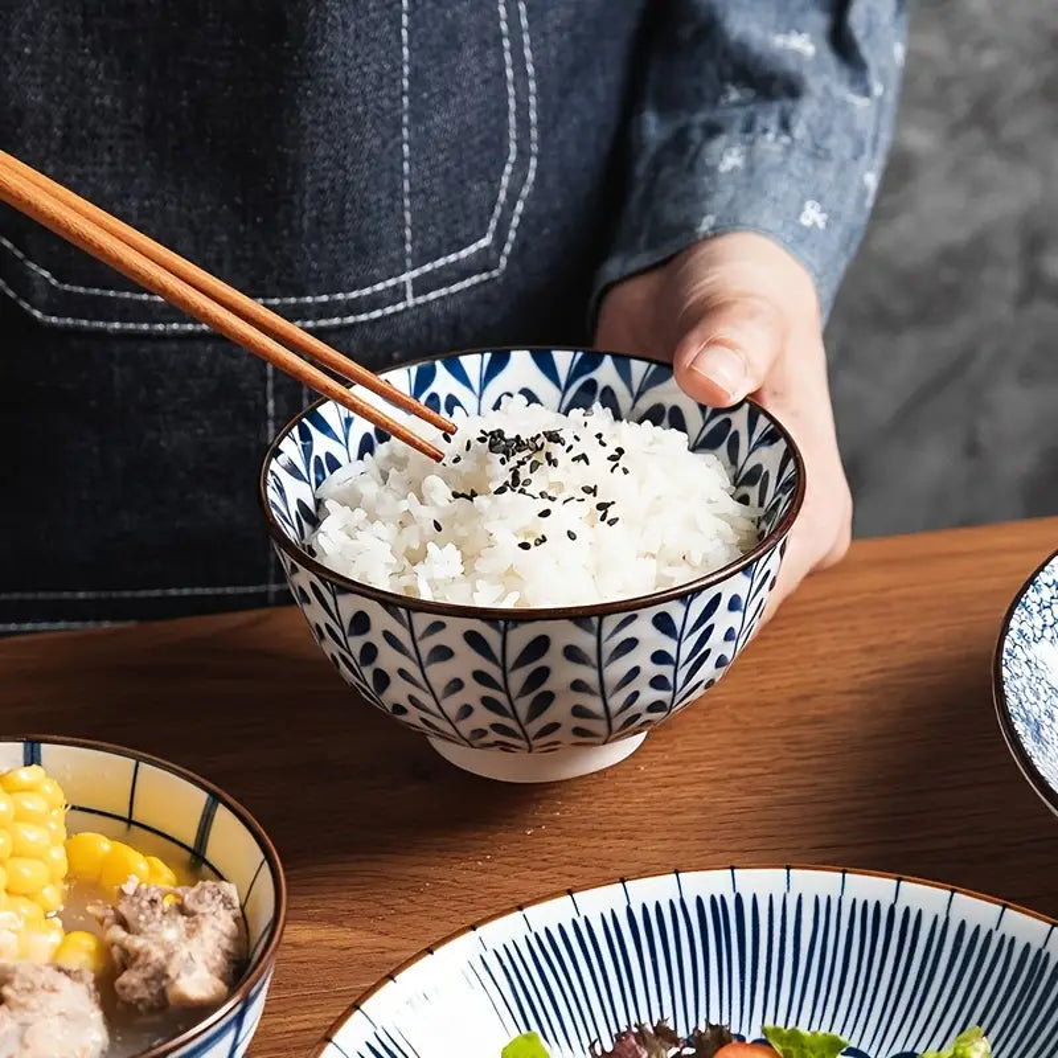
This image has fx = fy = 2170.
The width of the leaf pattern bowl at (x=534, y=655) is 4.2 inches.
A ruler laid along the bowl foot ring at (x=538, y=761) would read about 1.8 inches.
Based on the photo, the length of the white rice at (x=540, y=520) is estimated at 3.9 inches.
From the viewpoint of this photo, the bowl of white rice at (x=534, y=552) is 18.8 inches away.
